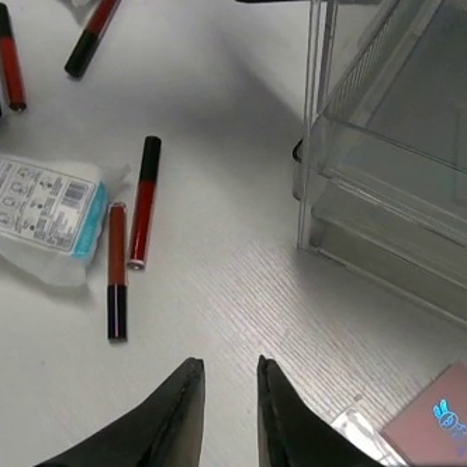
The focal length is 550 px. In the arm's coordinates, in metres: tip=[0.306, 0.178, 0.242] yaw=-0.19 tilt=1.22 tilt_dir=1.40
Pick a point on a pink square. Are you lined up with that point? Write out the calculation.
Pink square: at (455, 421)
Going straight down, the gripper lands at: (257, 447)
Error right in the image ≈ 0.130 m
Error up in the image ≈ 0.017 m
Image right, in the arm's axes = (cos(yaw), sin(yaw)) = (cos(-0.19), sin(-0.19)) = (0.982, -0.189)
Image up, in the arm's axes = (-sin(yaw), cos(yaw)) = (0.189, 0.982)
Move = error right × image right + error up × image up = 0.130 × (0.982, -0.189) + 0.017 × (0.189, 0.982) = (0.131, -0.008) m
New position = tip + move = (0.306, 0.178) + (0.131, -0.008) = (0.437, 0.170) m
Distance to move = √(0.131² + (-0.008)²) = 0.131 m
Lined up (within 0.02 m)? 0.131 ≥ 0.02, so no
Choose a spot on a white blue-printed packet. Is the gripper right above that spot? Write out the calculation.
White blue-printed packet: at (35, 211)
Going straight down, the gripper lands at: (257, 447)
Error right in the image ≈ -0.153 m
Error up in the image ≈ 0.154 m
Image right, in the arm's axes = (cos(yaw), sin(yaw)) = (cos(-0.19), sin(-0.19)) = (0.982, -0.189)
Image up, in the arm's axes = (-sin(yaw), cos(yaw)) = (0.189, 0.982)
Move = error right × image right + error up × image up = -0.153 × (0.982, -0.189) + 0.154 × (0.189, 0.982) = (-0.121, 0.180) m
New position = tip + move = (0.306, 0.178) + (-0.121, 0.180) = (0.185, 0.358) m
Distance to move = √((-0.121)² + 0.180²) = 0.217 m
Lined up (within 0.02 m)? 0.217 ≥ 0.02, so no
